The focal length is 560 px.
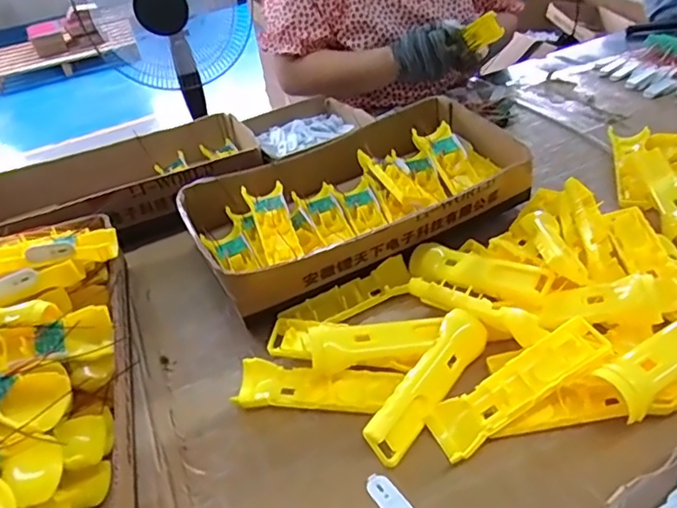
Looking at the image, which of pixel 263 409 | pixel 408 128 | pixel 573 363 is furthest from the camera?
pixel 408 128

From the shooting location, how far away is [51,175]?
88.5 centimetres

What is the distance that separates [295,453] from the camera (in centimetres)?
50.9

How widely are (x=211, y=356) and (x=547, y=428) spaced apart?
344 millimetres

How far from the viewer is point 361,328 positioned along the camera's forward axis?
54.9 centimetres

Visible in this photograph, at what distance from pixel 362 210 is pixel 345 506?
0.376 metres

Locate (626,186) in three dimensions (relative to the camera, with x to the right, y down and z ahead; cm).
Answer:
(37.9, -8.9, 74.1)

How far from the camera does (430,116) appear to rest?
32.79 inches

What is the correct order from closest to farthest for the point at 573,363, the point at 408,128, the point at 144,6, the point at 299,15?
1. the point at 573,363
2. the point at 408,128
3. the point at 299,15
4. the point at 144,6

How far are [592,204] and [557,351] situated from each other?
25.4 centimetres

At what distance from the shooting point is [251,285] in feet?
1.973

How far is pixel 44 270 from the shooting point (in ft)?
1.886

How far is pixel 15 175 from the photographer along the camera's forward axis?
0.861m

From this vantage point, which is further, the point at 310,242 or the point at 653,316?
the point at 310,242

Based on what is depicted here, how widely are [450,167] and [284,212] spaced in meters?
0.235

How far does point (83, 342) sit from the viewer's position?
0.537 m

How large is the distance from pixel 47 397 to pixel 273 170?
0.398 m

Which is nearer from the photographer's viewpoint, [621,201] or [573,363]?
[573,363]

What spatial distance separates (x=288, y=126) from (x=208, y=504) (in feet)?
2.041

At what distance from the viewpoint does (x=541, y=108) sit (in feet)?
3.079

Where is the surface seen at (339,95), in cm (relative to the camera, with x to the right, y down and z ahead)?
(0.2, -29.8, 105.8)

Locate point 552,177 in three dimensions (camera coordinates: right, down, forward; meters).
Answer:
(0.306, -0.109, 0.803)

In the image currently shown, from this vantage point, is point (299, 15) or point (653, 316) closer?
point (653, 316)
